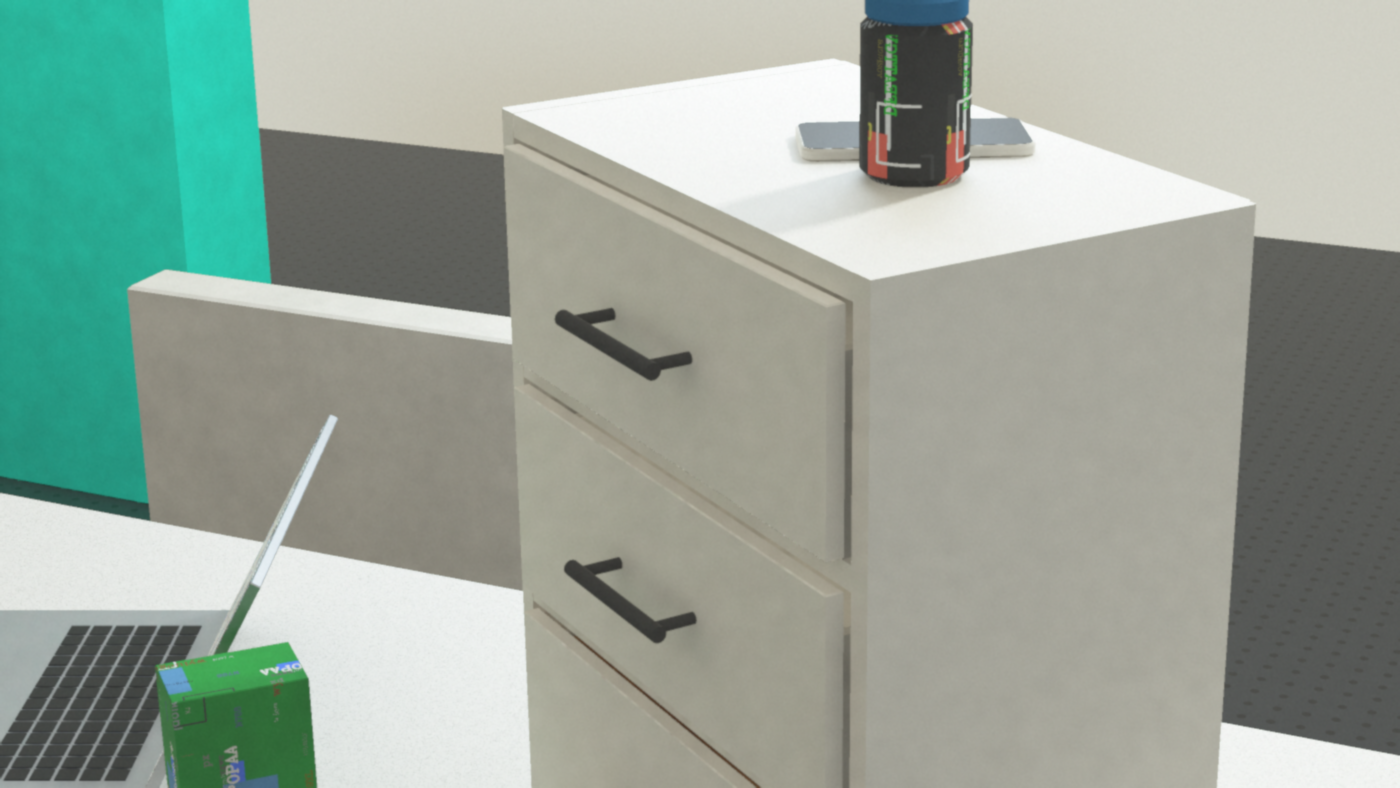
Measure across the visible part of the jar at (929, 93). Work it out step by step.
Real size ~ 6.5 cm
Edge pixels: (859, 93), (971, 93)
Apparent size = 971 - 859 = 112 px
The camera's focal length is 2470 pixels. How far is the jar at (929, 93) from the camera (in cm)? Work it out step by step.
Depth = focal length * real size / apparent size = 2470 * 6.5 / 112 = 143.3 cm
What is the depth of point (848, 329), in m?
1.73
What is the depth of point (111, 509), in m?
4.50
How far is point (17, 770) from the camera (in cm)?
186.0
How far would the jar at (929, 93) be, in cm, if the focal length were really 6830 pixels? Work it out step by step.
Depth = focal length * real size / apparent size = 6830 * 6.5 / 112 = 396.4 cm
